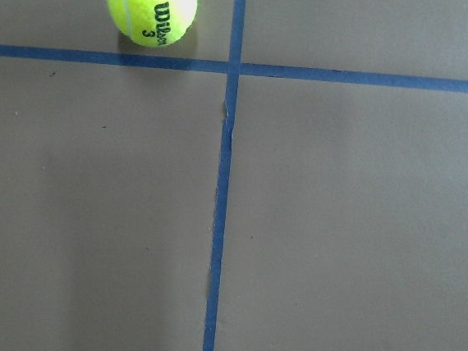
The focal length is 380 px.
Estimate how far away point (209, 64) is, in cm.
33.4
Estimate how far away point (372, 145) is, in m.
0.333
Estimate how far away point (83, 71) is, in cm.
33.8
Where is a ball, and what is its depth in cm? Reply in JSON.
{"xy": [153, 22], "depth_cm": 27.8}
